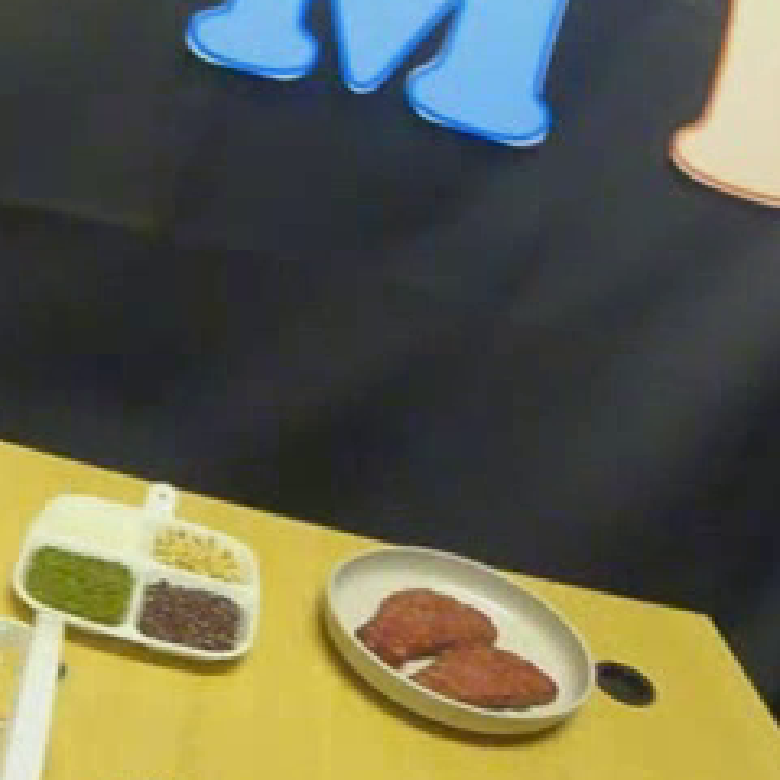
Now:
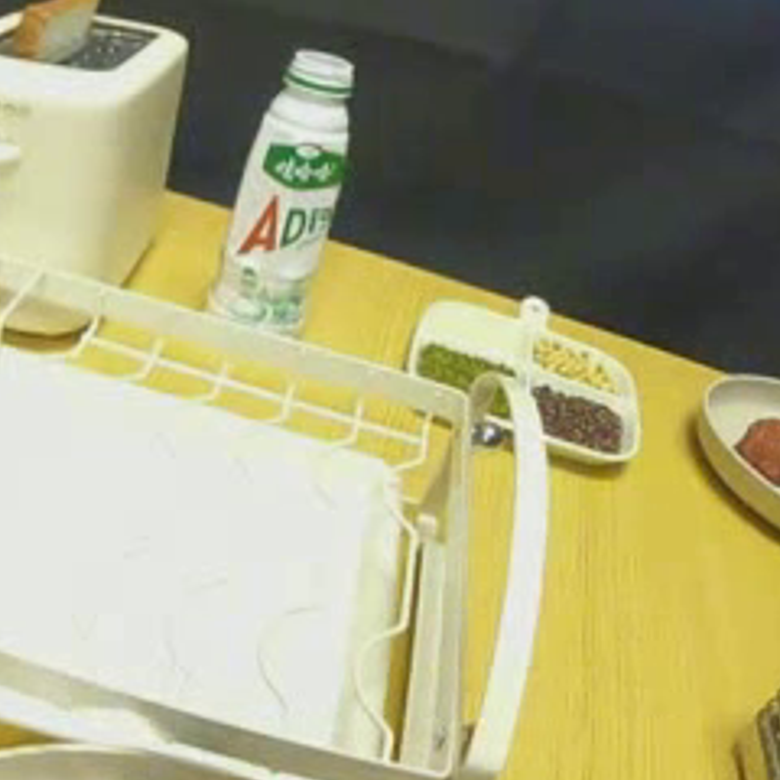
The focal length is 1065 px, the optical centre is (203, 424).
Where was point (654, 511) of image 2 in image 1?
[270, 705]
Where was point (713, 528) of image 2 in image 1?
[334, 715]
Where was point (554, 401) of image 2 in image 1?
[169, 597]
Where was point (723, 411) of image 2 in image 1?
[351, 590]
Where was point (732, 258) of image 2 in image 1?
[384, 409]
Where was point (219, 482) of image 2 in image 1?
out of view
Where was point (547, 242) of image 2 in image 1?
[188, 413]
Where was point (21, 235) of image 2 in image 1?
out of view
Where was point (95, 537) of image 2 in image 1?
out of view
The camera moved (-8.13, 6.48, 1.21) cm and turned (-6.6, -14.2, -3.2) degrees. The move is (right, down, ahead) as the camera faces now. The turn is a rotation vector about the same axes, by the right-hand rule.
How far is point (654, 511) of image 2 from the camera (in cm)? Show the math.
In image 1: (270, 705)
Lens distortion: too large to triangulate
Depth by eye ≈ 57.1 cm
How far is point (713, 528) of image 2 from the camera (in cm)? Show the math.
In image 1: (334, 715)
Lens distortion: too large to triangulate
Depth by eye ≈ 56.7 cm
